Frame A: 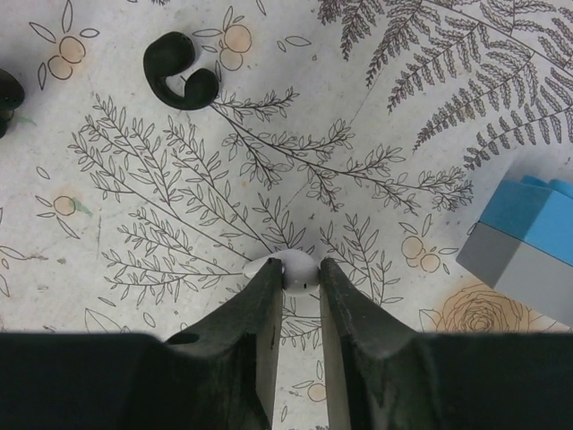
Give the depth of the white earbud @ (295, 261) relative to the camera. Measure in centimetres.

14.6 cm

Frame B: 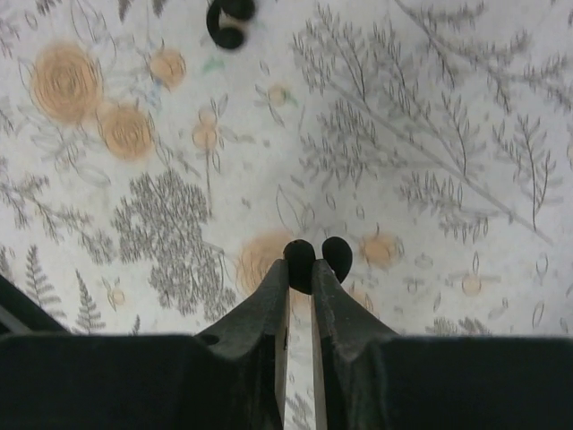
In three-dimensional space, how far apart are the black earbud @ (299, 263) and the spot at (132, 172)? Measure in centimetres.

11.2 cm

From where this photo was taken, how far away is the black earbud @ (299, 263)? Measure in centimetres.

14.8 cm

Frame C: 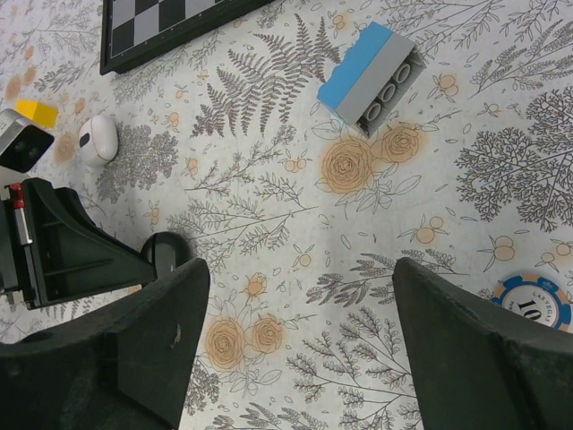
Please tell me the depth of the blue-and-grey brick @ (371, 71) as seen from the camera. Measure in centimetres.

25.6 cm

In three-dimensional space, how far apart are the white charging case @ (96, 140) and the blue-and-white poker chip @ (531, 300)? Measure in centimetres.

40.8 cm

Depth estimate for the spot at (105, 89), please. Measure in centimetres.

45.6 cm

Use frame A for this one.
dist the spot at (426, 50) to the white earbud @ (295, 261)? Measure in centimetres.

9.3 cm

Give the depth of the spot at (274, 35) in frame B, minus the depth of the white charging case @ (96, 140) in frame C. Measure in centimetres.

-22.2 cm

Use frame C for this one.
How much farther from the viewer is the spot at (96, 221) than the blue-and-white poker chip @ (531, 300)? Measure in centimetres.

20.7 cm

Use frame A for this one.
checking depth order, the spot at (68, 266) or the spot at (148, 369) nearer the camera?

the spot at (148, 369)

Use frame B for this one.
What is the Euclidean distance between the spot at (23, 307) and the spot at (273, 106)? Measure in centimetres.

18.9 cm

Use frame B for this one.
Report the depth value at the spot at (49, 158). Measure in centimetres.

21.4 cm

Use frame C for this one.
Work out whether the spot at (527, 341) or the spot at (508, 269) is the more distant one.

the spot at (508, 269)

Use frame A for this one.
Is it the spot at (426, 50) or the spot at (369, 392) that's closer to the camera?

the spot at (369, 392)

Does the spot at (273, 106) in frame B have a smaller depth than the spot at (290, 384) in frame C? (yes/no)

yes

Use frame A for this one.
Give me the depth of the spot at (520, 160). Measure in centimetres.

14.9 cm

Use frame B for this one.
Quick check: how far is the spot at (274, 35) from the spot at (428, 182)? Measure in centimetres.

10.1 cm

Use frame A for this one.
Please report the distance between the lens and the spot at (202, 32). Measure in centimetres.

14.3 cm

